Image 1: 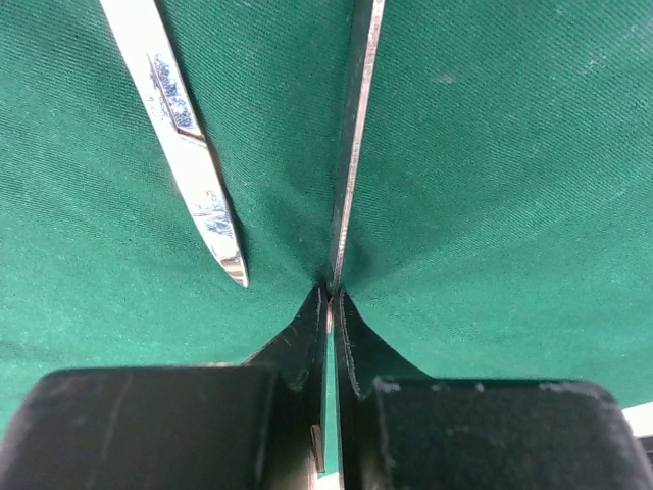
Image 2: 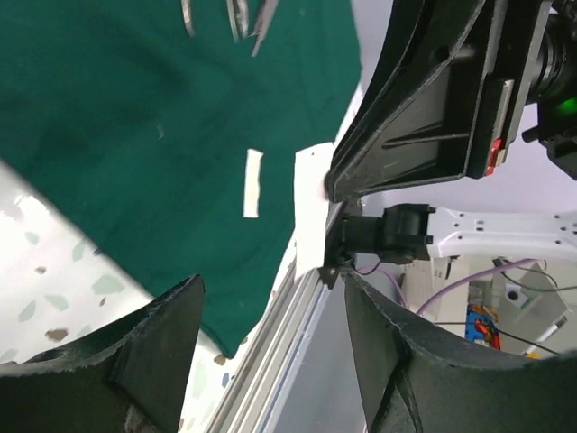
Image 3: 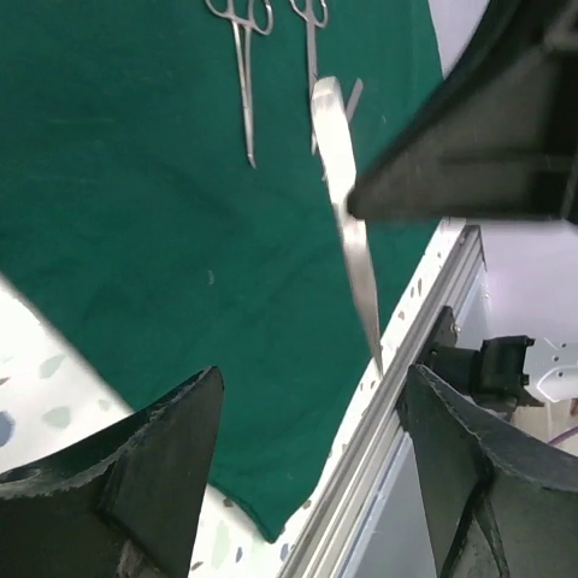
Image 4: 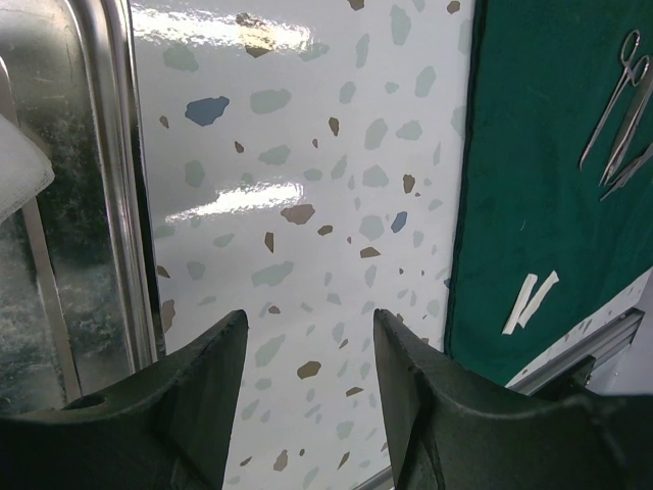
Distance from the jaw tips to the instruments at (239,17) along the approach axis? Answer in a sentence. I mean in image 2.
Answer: That'd be 29.1 cm.
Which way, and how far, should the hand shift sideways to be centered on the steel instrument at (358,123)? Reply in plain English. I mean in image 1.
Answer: Roughly 0.7 cm to the right for the steel instrument at (358,123).
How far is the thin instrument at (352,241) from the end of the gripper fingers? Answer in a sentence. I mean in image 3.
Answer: The thin instrument at (352,241) is 5.3 cm away.
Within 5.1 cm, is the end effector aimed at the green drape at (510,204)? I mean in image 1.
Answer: no
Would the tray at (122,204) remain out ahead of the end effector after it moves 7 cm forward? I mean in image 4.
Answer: no
